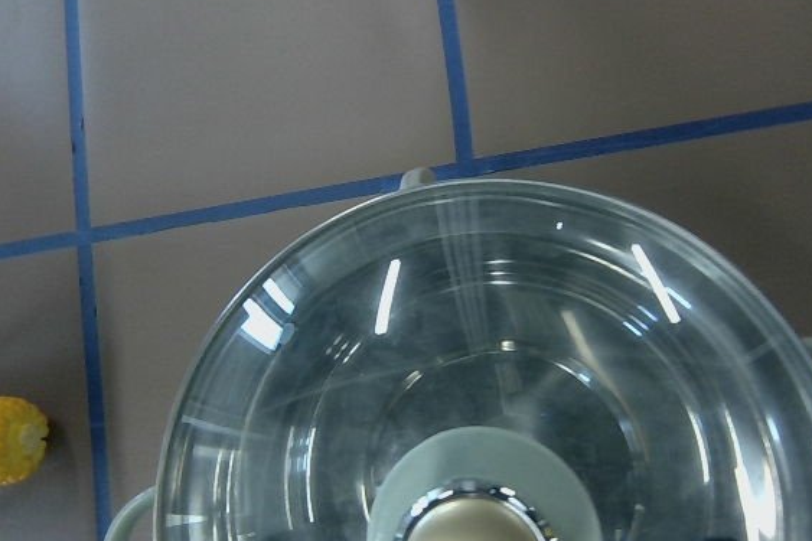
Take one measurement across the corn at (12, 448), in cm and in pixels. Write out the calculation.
Physical span: about 4.8 cm
Endpoints: (12, 397), (12, 482)
Span in pixels = 482 - 397 = 85 px
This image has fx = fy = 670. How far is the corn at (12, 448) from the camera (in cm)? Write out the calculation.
Depth = focal length * physical span / span in pixels = 670 * 4.8 / 85 = 37.8 cm
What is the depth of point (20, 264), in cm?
42.2
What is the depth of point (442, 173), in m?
0.384
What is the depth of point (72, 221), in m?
0.419
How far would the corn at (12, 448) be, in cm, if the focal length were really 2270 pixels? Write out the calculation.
Depth = focal length * physical span / span in pixels = 2270 * 4.8 / 85 = 128.2 cm
